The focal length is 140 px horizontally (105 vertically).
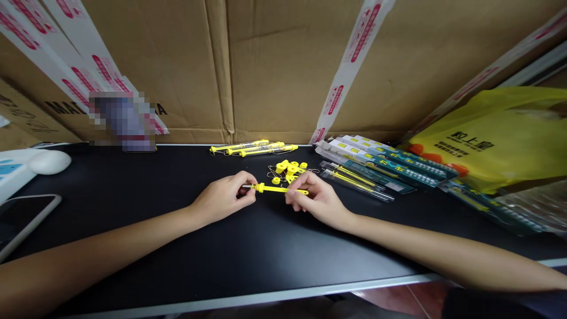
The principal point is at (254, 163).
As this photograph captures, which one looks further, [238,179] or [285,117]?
[285,117]

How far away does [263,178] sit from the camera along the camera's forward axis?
32.9cm

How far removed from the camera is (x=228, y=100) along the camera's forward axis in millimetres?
321

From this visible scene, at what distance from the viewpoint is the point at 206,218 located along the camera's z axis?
220 mm

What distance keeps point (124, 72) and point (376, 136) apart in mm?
655

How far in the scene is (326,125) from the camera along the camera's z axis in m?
0.399

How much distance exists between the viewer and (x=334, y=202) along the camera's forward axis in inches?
8.46

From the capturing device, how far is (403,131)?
450mm

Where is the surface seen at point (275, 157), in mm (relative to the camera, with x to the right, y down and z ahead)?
(58, -21, 397)

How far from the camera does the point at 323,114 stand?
0.368 m

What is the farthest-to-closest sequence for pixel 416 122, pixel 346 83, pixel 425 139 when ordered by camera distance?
1. pixel 416 122
2. pixel 425 139
3. pixel 346 83

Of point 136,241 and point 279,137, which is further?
point 279,137

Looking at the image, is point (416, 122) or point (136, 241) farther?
point (416, 122)

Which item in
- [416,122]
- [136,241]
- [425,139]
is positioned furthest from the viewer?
[416,122]

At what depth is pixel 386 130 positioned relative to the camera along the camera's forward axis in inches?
17.24

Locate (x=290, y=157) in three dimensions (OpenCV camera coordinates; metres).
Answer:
(0.098, -0.019, 0.399)

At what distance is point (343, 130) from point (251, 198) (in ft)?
1.247

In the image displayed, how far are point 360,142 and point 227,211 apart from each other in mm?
390

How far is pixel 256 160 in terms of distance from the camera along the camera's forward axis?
14.87 inches

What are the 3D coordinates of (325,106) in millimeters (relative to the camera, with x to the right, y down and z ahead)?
(173, -180, 352)

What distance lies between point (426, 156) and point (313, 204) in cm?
41.4

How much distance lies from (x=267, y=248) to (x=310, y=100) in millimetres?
414

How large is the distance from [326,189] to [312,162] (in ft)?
0.573
